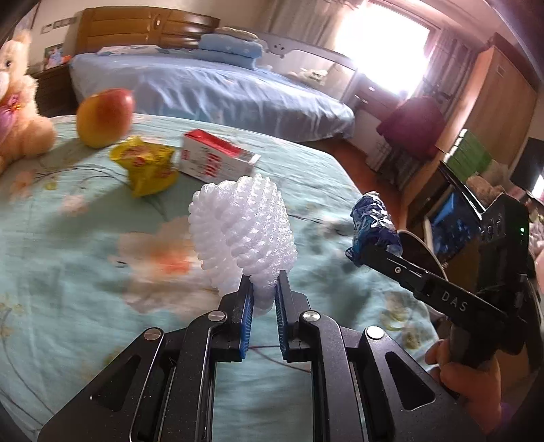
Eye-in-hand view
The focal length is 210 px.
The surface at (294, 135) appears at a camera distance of 34.1 in.
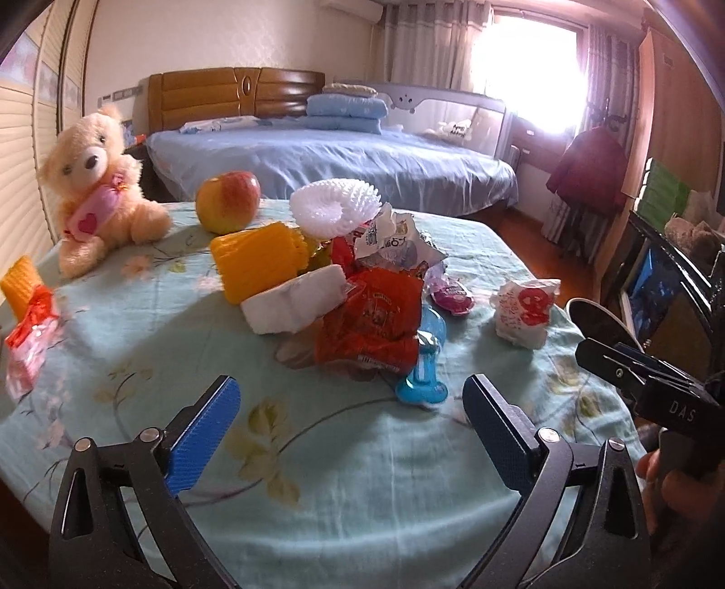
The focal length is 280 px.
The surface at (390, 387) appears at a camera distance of 7.4 in.
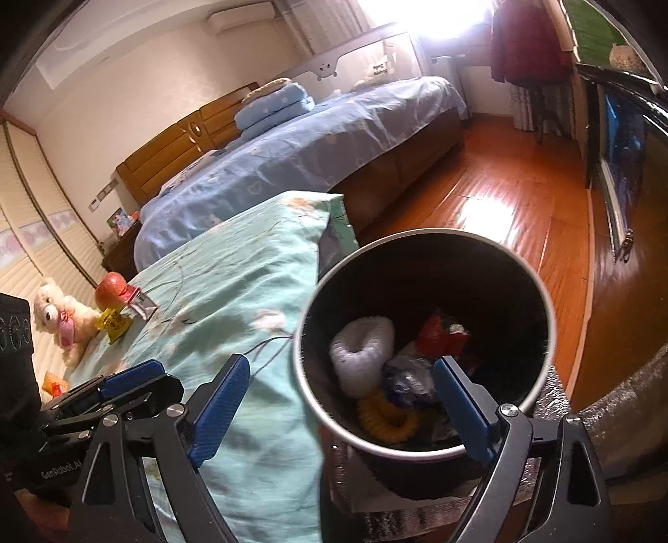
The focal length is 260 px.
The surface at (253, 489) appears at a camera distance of 4.3 in.
